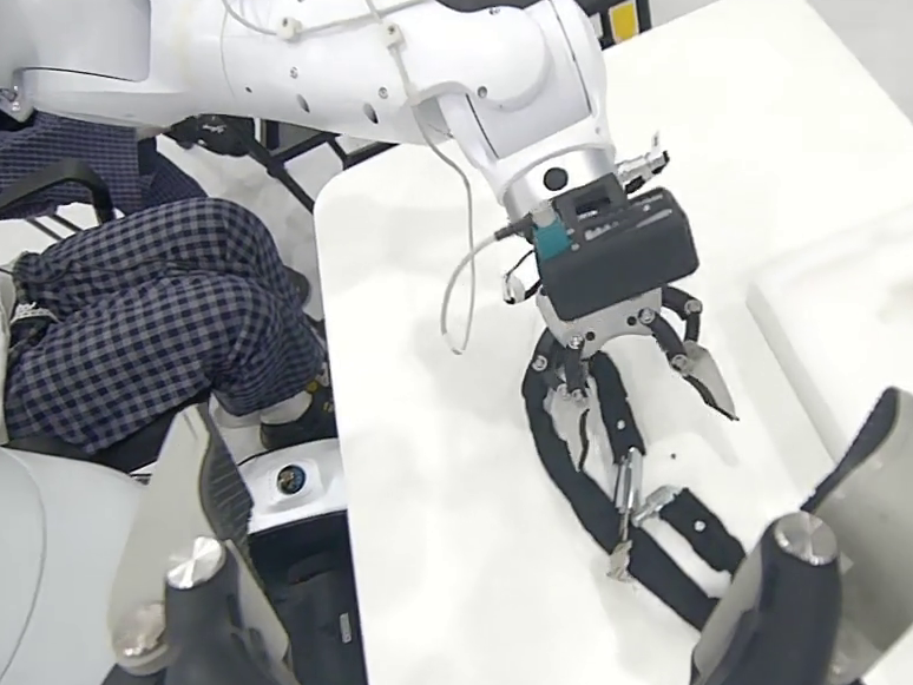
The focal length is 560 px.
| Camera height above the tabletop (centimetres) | 45.9 |
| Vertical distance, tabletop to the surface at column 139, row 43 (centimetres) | 31.1 |
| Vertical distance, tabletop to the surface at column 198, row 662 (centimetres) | 39.8 |
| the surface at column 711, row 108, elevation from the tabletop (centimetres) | 0.0 |
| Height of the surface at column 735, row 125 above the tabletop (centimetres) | 0.0 |
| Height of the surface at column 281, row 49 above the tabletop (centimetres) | 28.8 |
